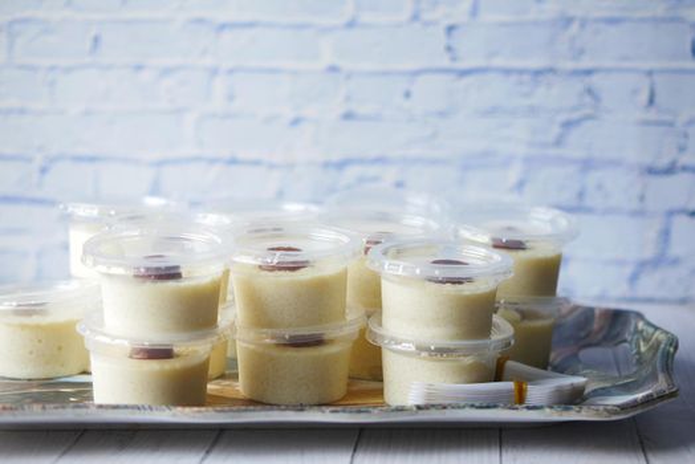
How much distance separates the camera from the clear plastic lid located at (155, 341)?
Approximately 77.7 centimeters.
Longest side of the lid rim located at (441, 346) — how long?
7.1 centimeters, roughly.
How long would the brown topping on dessert located at (285, 263) be if I held it up to a ruler?
Looks like 2.4 centimeters.
